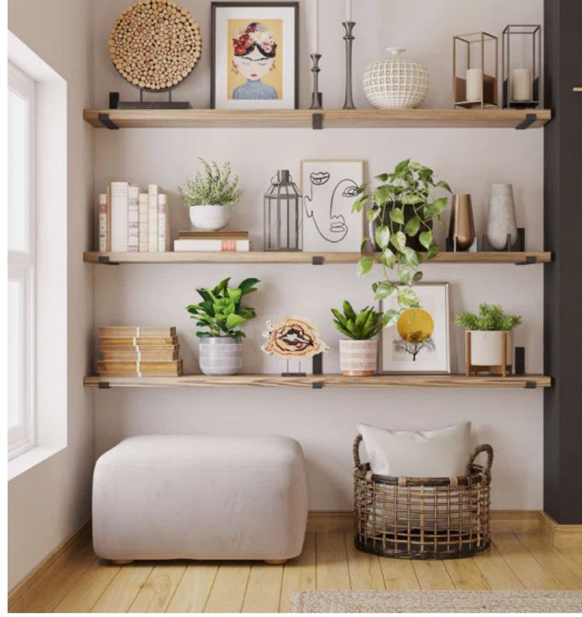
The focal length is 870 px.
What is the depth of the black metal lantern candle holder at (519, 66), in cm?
383.2
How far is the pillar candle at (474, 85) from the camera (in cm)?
371.9
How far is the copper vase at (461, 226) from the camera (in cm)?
372.3
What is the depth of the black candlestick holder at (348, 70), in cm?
374.6
